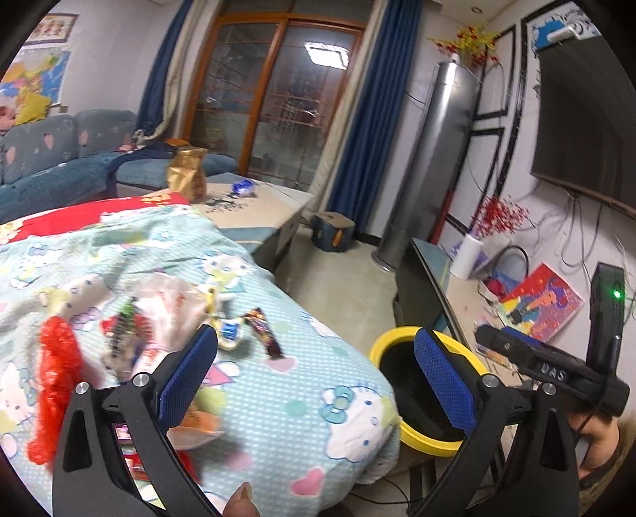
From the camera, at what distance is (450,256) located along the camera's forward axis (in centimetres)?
119.5

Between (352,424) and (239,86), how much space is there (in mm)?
2805

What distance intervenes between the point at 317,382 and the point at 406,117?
218.8 cm

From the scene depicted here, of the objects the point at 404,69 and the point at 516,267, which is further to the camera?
the point at 404,69

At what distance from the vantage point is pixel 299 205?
4.434 feet

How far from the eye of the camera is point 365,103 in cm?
167.2

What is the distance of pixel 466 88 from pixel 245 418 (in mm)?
2154

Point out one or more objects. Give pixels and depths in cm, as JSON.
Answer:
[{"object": "cartoon-print blanket", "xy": [278, 390], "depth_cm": 20.8}]

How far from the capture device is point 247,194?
1.241 metres

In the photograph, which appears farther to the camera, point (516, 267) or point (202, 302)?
point (516, 267)

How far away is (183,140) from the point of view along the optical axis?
6.892 ft

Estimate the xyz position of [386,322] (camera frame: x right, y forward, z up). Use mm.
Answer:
(392, 1297, -340)

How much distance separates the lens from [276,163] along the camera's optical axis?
2.371 meters

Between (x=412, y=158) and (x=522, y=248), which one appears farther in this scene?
(x=412, y=158)

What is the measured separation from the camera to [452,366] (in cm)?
7.7

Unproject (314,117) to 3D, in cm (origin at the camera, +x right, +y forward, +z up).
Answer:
(-1.7, 211.2, 141.5)

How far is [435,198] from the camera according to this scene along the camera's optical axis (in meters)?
1.672

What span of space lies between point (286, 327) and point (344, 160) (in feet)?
6.171
